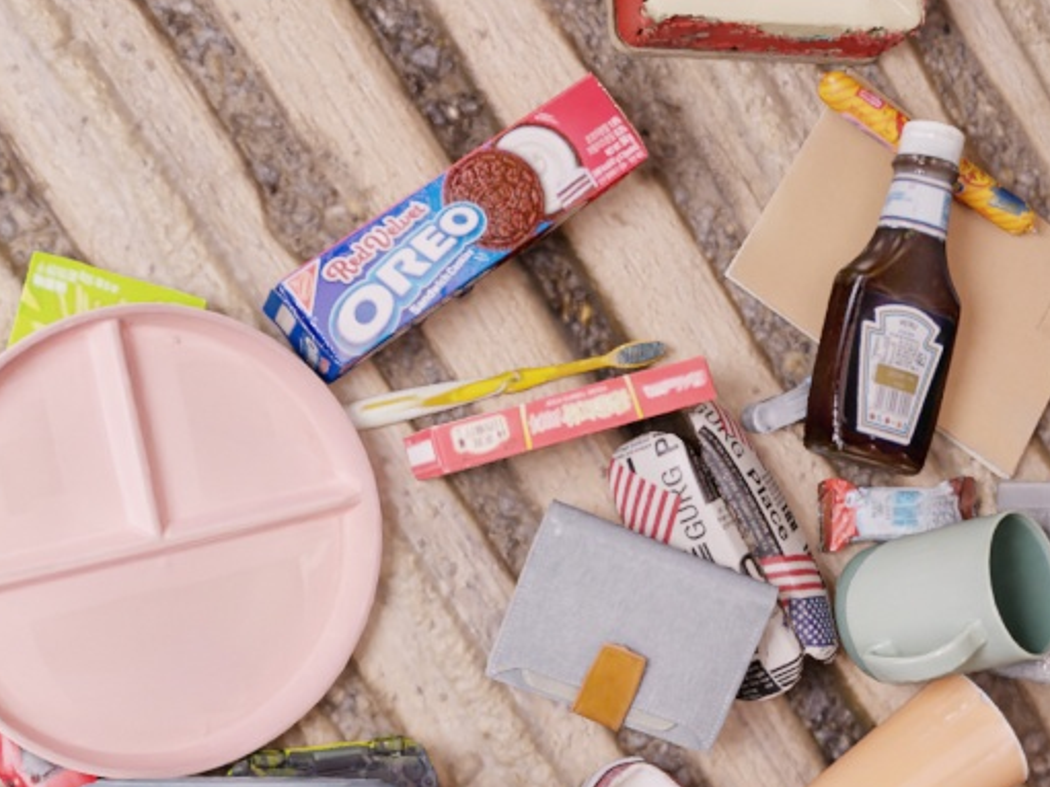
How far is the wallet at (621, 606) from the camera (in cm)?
99.6
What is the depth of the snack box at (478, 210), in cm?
98.4
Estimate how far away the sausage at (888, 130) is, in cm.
109.5
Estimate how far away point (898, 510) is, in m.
1.08
